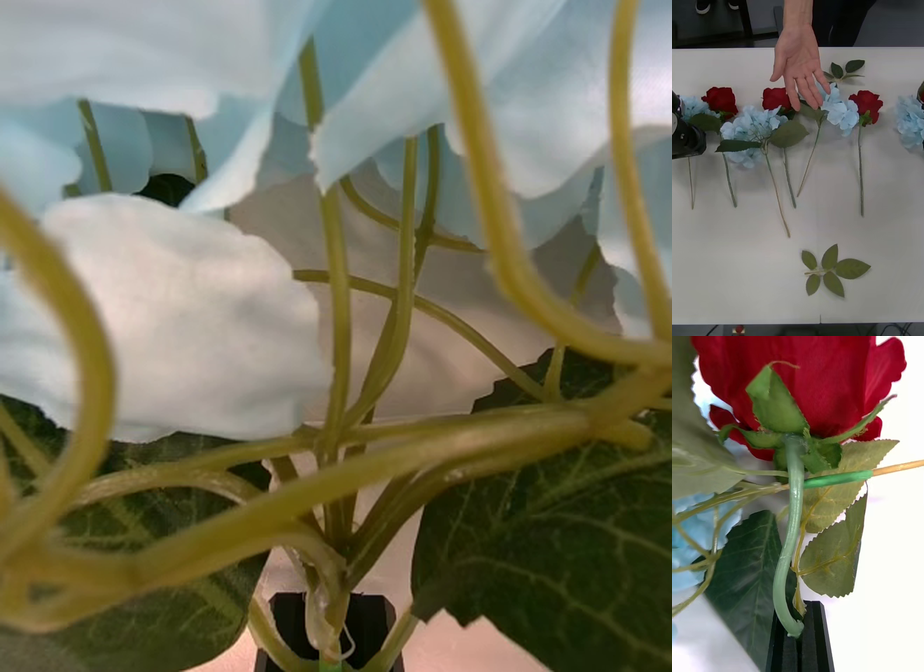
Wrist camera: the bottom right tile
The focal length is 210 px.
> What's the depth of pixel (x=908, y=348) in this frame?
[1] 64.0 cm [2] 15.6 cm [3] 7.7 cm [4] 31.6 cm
2
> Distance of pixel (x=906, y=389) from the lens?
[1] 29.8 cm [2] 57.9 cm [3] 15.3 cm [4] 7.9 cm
3
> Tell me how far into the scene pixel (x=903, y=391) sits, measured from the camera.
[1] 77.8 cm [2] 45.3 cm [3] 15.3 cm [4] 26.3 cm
3
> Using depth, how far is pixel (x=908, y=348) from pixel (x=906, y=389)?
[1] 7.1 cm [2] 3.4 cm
2
